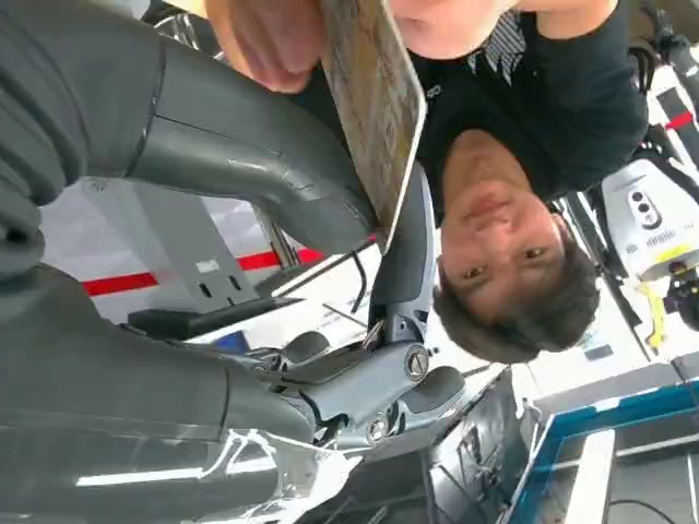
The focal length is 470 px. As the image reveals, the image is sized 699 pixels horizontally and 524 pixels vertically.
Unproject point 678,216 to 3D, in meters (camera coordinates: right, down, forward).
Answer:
(1.024, -0.141, 1.419)

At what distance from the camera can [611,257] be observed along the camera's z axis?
1.584 metres

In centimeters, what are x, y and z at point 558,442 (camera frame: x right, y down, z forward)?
(160.8, 139.1, 354.3)

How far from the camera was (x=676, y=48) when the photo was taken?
1445mm

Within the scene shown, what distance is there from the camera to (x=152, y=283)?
1.194 meters

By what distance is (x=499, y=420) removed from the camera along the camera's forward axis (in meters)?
3.133

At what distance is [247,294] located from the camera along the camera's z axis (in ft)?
4.156

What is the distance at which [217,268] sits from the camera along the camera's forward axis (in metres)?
1.247

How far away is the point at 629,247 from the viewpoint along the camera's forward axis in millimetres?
1506

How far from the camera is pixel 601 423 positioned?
11.604ft

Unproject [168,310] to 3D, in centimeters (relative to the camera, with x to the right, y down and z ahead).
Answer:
(-44.7, 12.1, 118.8)

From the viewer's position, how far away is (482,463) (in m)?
2.857
